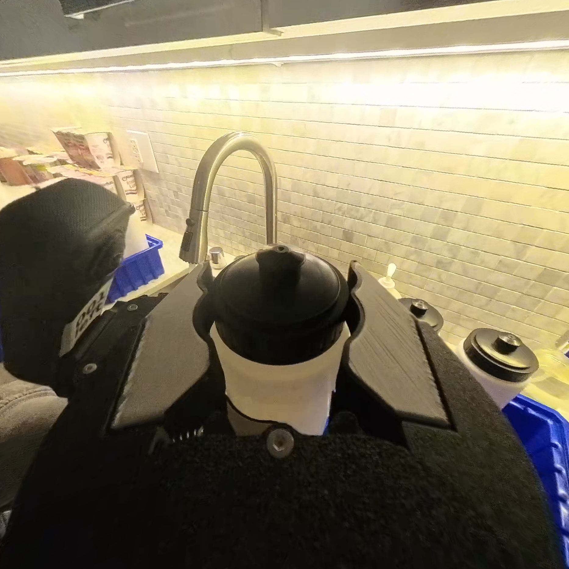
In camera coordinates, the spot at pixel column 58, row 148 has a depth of 1156 millimeters.
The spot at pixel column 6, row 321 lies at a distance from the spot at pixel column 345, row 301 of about 138 millimeters.
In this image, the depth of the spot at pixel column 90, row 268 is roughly 94 millimeters.
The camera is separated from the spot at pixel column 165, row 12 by 175 millimeters.
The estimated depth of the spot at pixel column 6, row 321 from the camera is 96 millimeters.
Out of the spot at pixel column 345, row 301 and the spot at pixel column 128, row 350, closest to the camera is the spot at pixel column 128, row 350.
